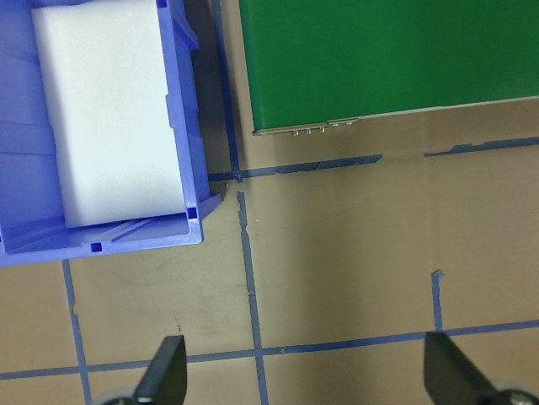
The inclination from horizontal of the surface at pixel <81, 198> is 1 deg.
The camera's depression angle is 83 deg.
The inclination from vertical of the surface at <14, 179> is 2 deg.
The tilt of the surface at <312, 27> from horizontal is 0 deg.
